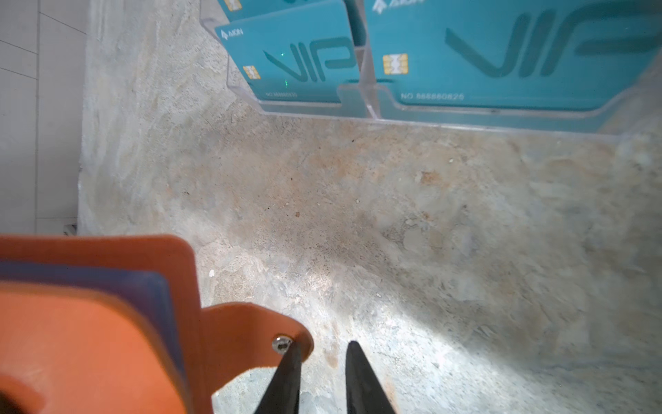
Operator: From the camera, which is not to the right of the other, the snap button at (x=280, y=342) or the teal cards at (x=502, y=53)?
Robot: The snap button
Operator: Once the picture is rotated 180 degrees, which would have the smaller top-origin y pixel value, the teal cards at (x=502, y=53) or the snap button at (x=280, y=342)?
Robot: The snap button
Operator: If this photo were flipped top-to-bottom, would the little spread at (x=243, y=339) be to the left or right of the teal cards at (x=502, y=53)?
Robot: Left
